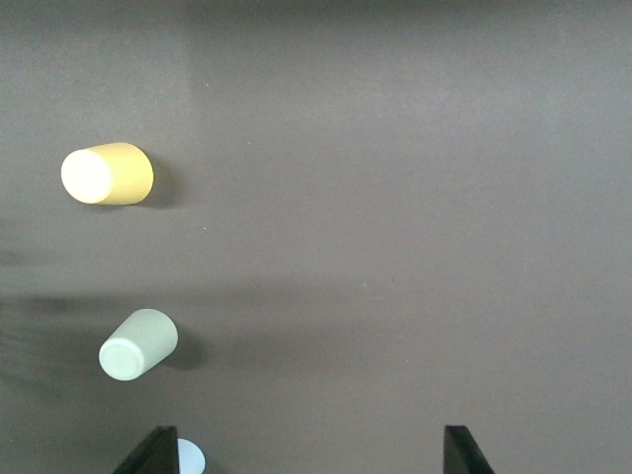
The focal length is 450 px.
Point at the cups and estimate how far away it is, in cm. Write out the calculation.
Location: (139, 345)
Edges: (109, 375), (167, 317)
Size in pixels = √((167 − 109)² + (375 − 317)²) = 82 px
Actual size ≈ 10.4 cm
Distance from the camera = focal length × actual size ÷ size in pixels = 450 × 10.4 ÷ 82 = 57.1 cm
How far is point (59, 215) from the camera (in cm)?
58.2
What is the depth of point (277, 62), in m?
0.520
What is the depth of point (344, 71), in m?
0.520
